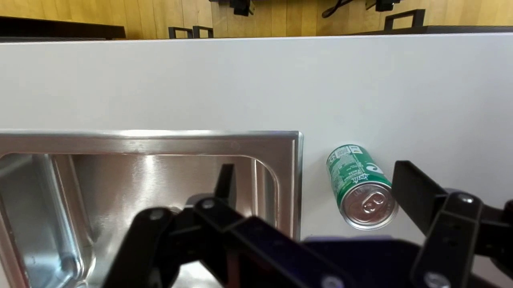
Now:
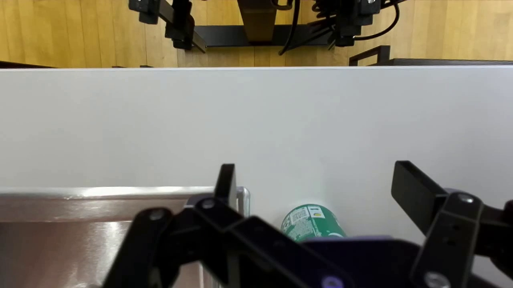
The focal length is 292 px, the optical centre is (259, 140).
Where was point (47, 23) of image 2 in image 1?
out of view
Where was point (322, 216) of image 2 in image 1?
[360, 152]
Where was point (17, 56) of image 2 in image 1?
[64, 13]
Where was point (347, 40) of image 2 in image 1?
[386, 6]
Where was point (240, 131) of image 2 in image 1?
[298, 88]
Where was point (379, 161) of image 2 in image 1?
[408, 111]
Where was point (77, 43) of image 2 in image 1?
out of view
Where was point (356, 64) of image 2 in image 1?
[391, 23]
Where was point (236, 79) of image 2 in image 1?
[296, 46]
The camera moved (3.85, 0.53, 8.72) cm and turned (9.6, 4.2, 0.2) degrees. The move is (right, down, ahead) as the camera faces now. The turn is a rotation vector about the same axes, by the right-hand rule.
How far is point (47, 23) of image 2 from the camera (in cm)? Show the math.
Same point in image 1: out of view, so can't triangulate
Estimated depth ~ 109.7 cm
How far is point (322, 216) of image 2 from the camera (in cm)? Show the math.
Same point in image 1: (360, 152)
Lens distortion: small
With the camera's turn undone = (360, 152) rotated by (-9.6, -4.2, -0.2) degrees = (339, 201)
Disparity in x = 339 - 322 = 17 px
Pixels from centre = 339 - 259 = 80 px
Depth = (focal length * move right - pixels from centre * move ahead) / disparity = (292 * 3.85 - 80 * 8.72) / 17 = (1124.2 - 697.6) / 17 = 426.6 / 17 = 25.1 cm
